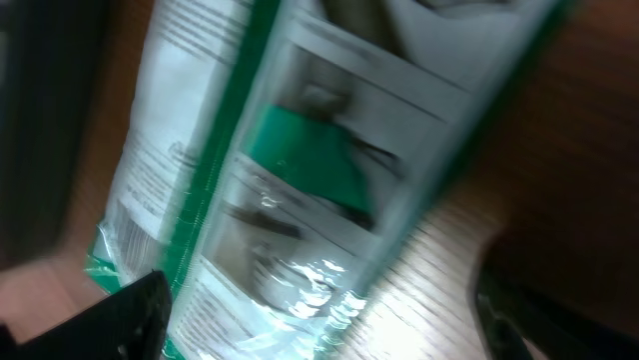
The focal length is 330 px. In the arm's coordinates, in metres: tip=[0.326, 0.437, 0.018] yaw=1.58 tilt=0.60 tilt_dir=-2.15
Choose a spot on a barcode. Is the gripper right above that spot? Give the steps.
Barcode: pixel (138, 246)
Going straight down, the gripper lands at: (337, 280)
Gap right in the image ≈ -0.107 m
Gap up in the image ≈ -0.006 m, ignoring height (the point only appears above the landing spot because of the viewpoint)
Image right, in the arm's axes = (cos(yaw), sin(yaw)) = (cos(1.58), sin(1.58)) = (-0.009, 1.000)
Image up, in the arm's axes = (-sin(yaw), cos(yaw)) = (-1.000, -0.009)
Move = gap right * image right + gap up * image up = -0.107 * (-0.009, 1.000) + (-0.006) * (-1.000, -0.009) = (0.007, -0.107) m
Goal = tip + move = (0.326, 0.437) + (0.007, -0.107) = (0.333, 0.330) m
Length of the move = sqrt(0.007^2 + (-0.107)^2) = 0.107 m
Lined up (within 0.02 m)? 0.107 >= 0.02, so no
